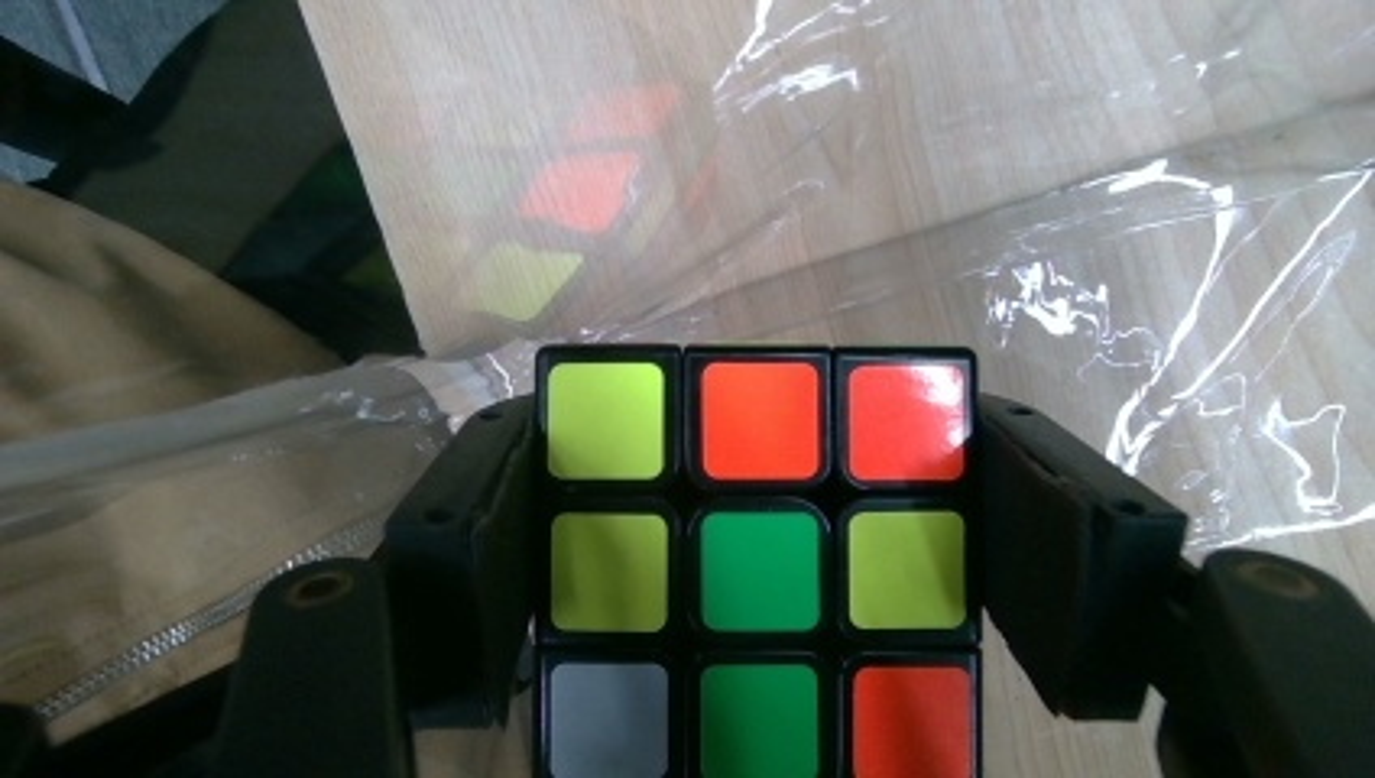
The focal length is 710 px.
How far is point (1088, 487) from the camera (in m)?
0.072
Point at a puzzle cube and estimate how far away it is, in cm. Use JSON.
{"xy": [757, 562], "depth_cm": 8.7}
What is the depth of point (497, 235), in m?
0.196
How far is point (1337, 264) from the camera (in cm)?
17.4
